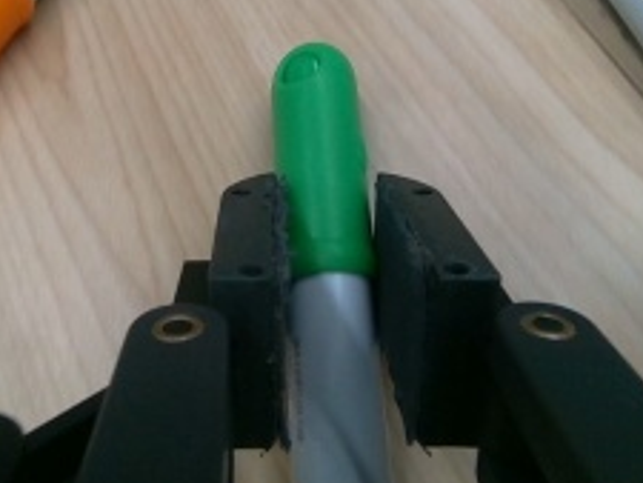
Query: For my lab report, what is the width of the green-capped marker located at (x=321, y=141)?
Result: 1.5 centimeters
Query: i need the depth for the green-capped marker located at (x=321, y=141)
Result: 9.7 centimeters
